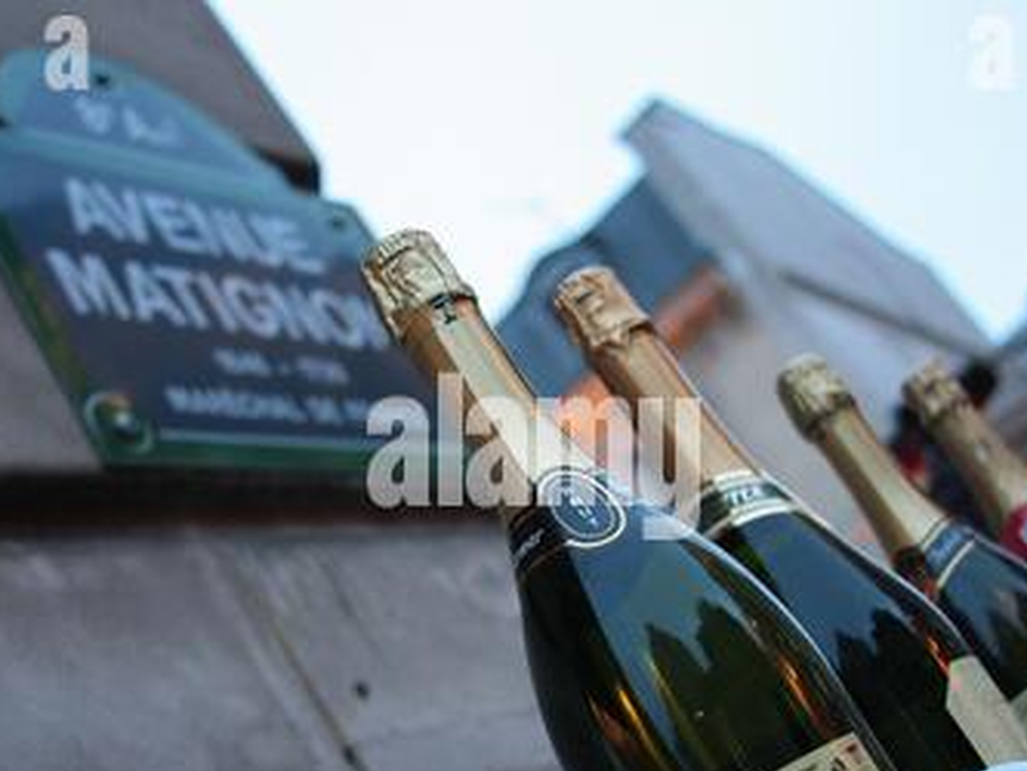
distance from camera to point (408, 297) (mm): 795
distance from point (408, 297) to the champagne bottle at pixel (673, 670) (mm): 174
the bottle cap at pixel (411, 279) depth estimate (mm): 799
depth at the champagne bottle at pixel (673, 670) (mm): 761
